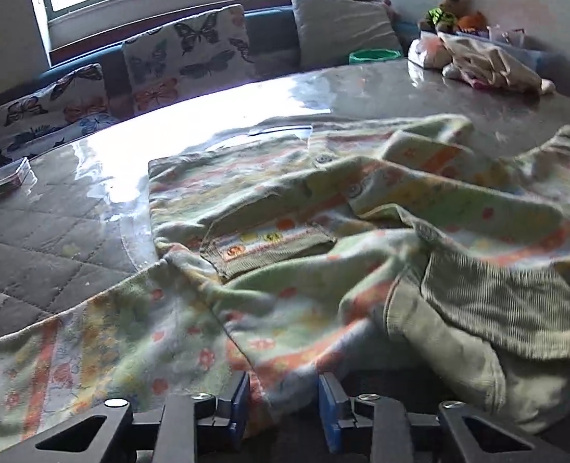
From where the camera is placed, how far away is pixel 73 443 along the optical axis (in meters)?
0.07

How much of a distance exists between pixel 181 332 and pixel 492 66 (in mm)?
641

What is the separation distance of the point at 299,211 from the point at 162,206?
124mm

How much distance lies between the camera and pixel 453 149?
0.30 metres

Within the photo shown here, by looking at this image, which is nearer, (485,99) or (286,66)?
(485,99)

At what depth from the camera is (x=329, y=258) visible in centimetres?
22.6

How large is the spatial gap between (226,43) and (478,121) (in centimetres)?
156.8

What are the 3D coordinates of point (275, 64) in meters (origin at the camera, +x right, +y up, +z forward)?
(-0.049, 0.887, 1.920)

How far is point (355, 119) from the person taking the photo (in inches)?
17.86

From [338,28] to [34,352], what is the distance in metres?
2.10

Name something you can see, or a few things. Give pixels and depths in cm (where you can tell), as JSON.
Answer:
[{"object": "small clear box", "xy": [9, 176]}, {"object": "grey quilted table", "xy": [38, 253], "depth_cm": 30.3}]

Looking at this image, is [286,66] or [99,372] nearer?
[99,372]

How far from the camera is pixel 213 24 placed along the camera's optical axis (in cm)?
166.6

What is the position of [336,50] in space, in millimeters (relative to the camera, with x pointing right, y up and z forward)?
(266, 966, 1881)

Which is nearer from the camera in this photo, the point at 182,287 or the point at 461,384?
the point at 461,384

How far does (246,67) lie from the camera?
175.0cm

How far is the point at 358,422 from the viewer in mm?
92

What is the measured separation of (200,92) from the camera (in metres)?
1.69
